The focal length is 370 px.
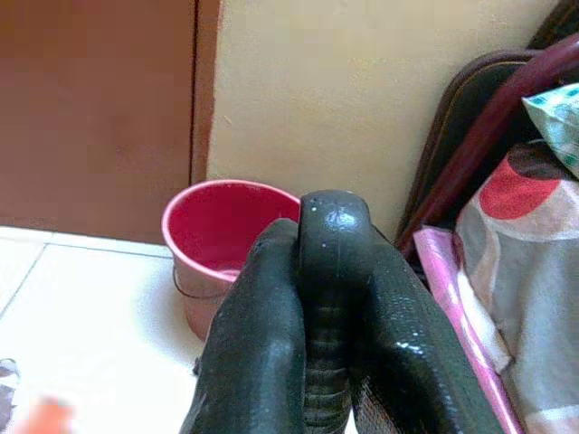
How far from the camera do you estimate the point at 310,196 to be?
0.075m

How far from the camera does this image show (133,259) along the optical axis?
91.8 cm

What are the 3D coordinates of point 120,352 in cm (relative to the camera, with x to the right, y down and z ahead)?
(-35.2, 29.3, 75.5)

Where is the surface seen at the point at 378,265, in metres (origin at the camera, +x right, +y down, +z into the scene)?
(0.016, 0.010, 0.067)

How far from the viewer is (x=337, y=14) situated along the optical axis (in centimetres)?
59.8

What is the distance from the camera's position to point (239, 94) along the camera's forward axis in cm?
69.7

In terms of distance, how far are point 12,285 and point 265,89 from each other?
0.708 meters

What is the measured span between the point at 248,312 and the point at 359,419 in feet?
0.089

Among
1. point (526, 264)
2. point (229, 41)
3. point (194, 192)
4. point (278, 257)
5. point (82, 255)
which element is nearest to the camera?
point (278, 257)

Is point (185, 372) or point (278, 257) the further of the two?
point (185, 372)

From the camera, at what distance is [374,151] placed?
77.5 centimetres

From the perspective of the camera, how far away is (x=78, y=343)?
75.0 centimetres

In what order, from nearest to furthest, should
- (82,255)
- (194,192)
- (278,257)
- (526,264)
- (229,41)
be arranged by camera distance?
(278,257) → (526,264) → (229,41) → (194,192) → (82,255)

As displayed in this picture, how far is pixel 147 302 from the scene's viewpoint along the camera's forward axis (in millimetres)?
845

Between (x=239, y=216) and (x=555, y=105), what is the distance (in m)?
0.600

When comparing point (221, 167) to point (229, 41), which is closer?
point (229, 41)

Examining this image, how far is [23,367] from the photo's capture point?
693mm

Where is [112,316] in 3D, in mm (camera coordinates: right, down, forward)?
(-393, 234, 805)

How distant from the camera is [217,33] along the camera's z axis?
623 millimetres

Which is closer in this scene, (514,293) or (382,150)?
(514,293)

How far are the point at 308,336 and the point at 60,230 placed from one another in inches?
40.94

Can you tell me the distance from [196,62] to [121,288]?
1.776 feet

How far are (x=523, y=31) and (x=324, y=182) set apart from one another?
1.469ft
